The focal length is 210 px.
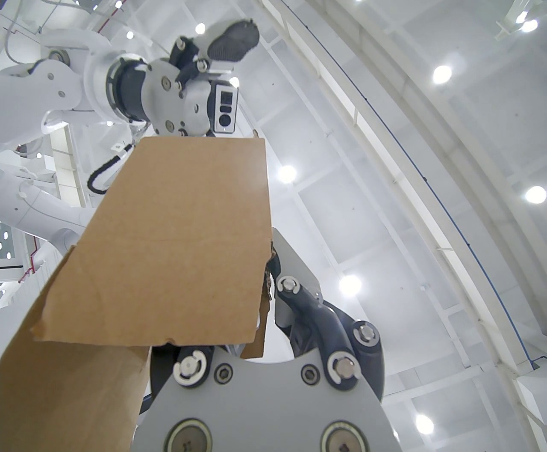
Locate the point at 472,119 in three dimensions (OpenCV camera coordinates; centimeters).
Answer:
(403.2, -218.8, 365.4)

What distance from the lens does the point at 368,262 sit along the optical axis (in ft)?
15.952

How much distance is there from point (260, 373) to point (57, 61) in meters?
0.328

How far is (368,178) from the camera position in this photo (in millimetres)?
4835

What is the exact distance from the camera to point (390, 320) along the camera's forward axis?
14.927 feet

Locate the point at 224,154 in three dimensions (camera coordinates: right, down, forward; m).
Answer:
(-0.024, -0.044, 0.115)

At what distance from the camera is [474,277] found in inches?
131.77

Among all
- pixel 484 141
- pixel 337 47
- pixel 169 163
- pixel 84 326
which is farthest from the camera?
pixel 337 47

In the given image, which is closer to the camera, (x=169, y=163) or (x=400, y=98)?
(x=169, y=163)

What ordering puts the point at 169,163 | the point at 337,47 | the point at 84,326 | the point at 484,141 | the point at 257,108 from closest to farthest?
the point at 84,326 → the point at 169,163 → the point at 484,141 → the point at 337,47 → the point at 257,108

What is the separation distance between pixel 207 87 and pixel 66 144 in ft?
30.777

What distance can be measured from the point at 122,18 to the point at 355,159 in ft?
24.361

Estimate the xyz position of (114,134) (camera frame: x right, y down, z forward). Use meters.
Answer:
(-4.632, -2.956, 6.006)

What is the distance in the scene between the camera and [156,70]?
0.591 feet

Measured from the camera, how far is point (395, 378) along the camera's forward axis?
4.350 m

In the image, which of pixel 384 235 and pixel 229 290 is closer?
pixel 229 290

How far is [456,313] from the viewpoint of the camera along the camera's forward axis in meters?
4.041

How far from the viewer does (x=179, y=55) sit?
0.553ft

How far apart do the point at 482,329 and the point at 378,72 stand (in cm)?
560.4

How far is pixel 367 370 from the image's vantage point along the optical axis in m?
0.067

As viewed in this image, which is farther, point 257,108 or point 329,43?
point 257,108

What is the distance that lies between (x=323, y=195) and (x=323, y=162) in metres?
0.845

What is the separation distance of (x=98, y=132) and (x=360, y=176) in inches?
309.51
